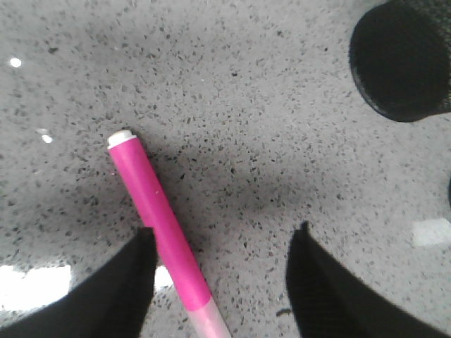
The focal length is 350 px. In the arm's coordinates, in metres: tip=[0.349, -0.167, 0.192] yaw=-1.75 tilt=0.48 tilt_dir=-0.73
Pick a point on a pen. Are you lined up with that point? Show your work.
Pen: pixel (158, 222)
Spot straight below the gripper: (183, 218)
Offset right in the picture: about -0.014 m
Offset up in the picture: about 0.000 m
Picture right, in the arm's axes = (cos(yaw), sin(yaw)) = (cos(-1.75), sin(-1.75)) = (-0.178, -0.984)
Picture up, in the arm's axes = (-sin(yaw), cos(yaw)) = (0.984, -0.178)
Move = offset right * picture right + offset up * picture up = -0.014 * (-0.178, -0.984) + 0.000 * (0.984, -0.178) = (0.002, 0.014) m
Goal = tip + move = (0.349, -0.167) + (0.002, 0.014) = (0.351, -0.153) m
Length of the move = sqrt(0.002^2 + 0.014^2) = 0.014 m
Lined up (within 0.02 m)? 0.014 < 0.02, so yes
